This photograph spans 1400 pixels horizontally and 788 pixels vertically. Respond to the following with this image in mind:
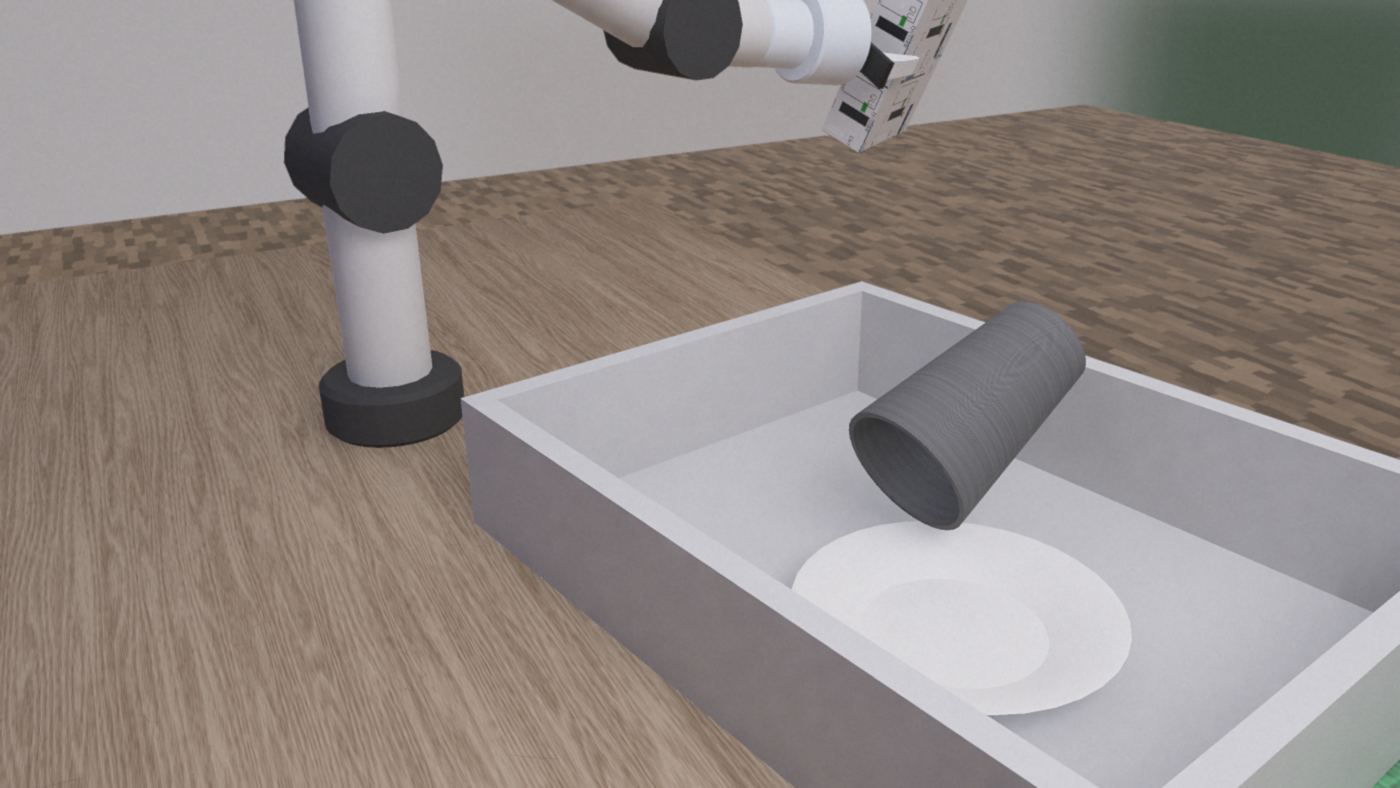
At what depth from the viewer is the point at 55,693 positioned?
493 mm

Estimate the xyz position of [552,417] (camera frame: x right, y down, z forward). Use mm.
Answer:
(-81, 13, 617)

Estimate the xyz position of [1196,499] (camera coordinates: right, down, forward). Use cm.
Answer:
(25.9, 5.5, 58.9)

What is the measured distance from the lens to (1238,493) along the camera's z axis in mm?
569

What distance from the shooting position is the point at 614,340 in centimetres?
87.4

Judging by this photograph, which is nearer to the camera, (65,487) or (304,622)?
(304,622)

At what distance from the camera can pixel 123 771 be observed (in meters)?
0.45

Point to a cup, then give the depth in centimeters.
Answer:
[967,413], 53.3 centimeters

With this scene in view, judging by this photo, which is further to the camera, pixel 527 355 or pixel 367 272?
pixel 527 355

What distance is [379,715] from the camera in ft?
1.56

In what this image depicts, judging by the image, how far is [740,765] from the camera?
44.7 cm

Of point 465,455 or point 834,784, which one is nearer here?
point 834,784

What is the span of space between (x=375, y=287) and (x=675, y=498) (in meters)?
0.23

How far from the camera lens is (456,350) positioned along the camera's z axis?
859mm

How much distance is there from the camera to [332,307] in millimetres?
952

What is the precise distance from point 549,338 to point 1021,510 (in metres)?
0.41

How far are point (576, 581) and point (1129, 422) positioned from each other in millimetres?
308

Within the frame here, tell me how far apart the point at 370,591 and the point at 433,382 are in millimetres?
185
